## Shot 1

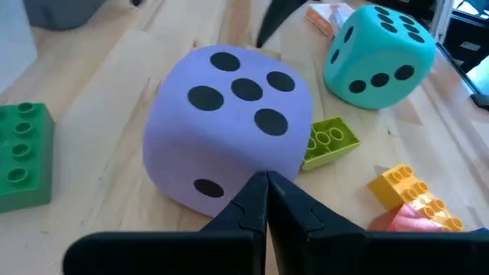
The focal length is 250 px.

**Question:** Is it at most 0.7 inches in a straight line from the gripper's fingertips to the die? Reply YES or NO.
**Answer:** NO

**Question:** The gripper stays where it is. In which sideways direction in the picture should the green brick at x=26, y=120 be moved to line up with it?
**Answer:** Right

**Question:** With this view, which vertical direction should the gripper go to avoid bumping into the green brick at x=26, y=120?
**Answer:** Down

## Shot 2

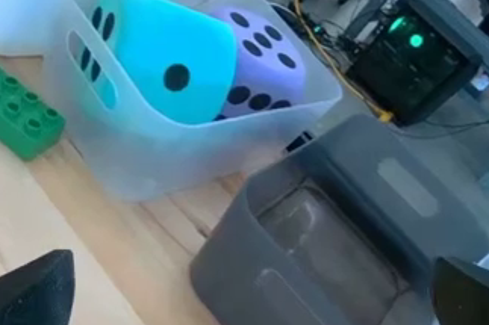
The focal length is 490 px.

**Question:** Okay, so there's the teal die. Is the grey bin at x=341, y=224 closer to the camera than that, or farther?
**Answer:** Farther

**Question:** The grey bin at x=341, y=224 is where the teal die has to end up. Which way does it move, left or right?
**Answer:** Right

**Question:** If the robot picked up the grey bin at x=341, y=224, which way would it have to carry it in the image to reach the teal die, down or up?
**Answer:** Up

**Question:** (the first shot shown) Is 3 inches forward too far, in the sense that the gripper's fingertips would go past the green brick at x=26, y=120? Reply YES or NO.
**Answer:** YES

